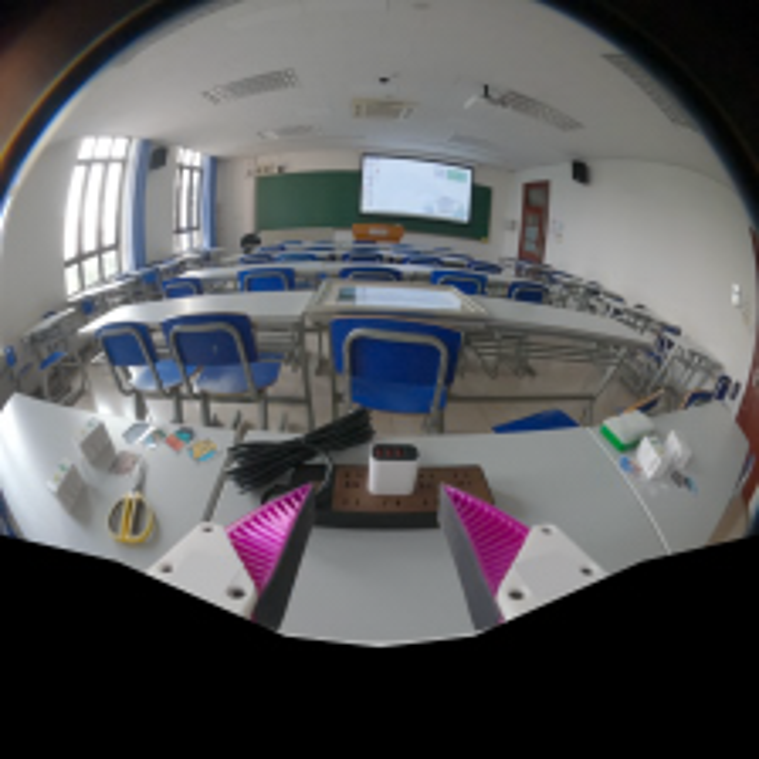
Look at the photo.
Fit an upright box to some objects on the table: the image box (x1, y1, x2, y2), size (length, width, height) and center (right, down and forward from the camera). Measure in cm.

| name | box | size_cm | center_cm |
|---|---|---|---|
| black cable bundle | [227, 410, 376, 491] | [19.2, 4.0, 5.5] | [-8.8, 9.4, 34.7] |

